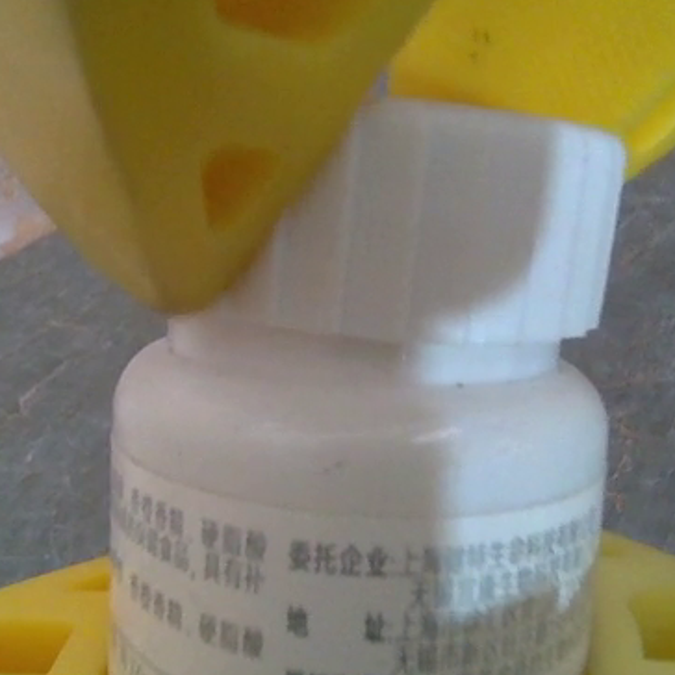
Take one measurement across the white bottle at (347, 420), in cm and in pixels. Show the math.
Real size ≈ 4.2 cm
Edges: (113, 408), (607, 435)
Size in the image = √((607 − 113)² + (435 − 408)²) = 495 px
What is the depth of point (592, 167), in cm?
5.6
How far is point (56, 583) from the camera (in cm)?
7.7
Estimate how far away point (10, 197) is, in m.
0.520
